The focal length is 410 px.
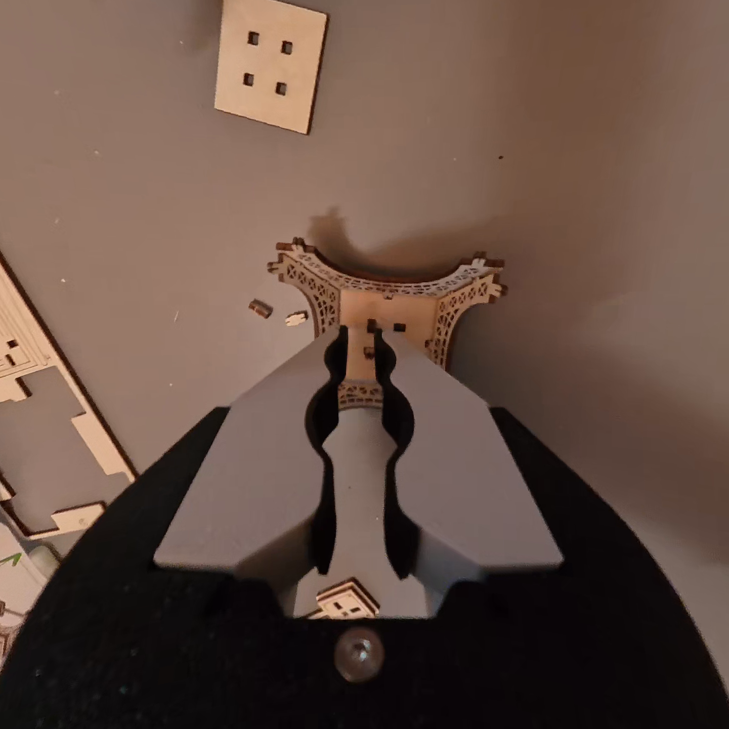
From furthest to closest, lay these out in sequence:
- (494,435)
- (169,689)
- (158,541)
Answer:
(494,435)
(158,541)
(169,689)

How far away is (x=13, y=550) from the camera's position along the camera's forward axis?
0.220 m

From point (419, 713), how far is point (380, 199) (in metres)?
0.139

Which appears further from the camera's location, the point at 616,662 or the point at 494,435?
the point at 494,435

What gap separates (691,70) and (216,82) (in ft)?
0.479

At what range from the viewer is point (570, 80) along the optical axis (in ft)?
0.415

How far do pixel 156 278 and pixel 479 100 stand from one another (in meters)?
0.134

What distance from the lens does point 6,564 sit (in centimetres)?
21.8

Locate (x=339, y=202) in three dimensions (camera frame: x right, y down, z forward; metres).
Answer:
(-0.009, -0.058, 0.147)

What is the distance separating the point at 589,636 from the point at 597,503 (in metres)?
0.025

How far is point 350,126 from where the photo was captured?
5.43 inches

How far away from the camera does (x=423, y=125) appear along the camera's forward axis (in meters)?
0.135

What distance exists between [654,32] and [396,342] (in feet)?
0.379

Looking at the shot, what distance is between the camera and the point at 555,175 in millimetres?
136

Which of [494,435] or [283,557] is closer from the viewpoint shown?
[283,557]

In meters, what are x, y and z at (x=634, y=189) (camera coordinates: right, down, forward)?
(0.088, -0.057, 0.135)

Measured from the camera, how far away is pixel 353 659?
51 millimetres

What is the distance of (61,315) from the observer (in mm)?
176

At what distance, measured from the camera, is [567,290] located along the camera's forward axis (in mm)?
149

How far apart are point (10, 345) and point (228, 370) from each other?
0.100 metres

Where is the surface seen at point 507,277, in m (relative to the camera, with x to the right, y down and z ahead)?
(0.052, -0.032, 0.149)

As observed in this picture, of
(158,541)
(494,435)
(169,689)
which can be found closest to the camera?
(169,689)
